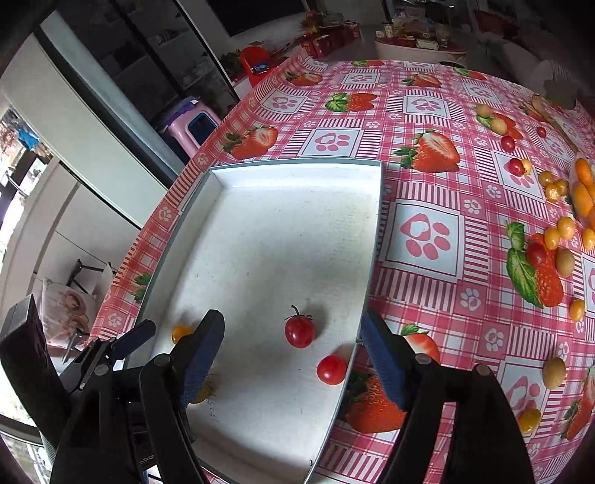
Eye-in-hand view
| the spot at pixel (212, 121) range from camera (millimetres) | 1210 |
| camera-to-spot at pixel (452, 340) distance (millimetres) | 130 |
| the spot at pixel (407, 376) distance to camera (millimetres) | 65 |
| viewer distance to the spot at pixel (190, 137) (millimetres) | 1130 |
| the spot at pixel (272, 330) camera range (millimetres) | 179 |
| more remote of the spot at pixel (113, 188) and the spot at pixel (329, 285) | spot at pixel (113, 188) |
